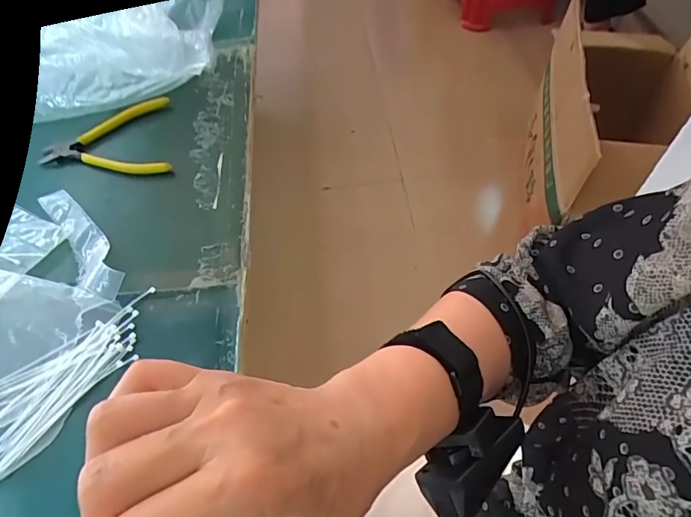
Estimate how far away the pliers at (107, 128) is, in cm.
51.9
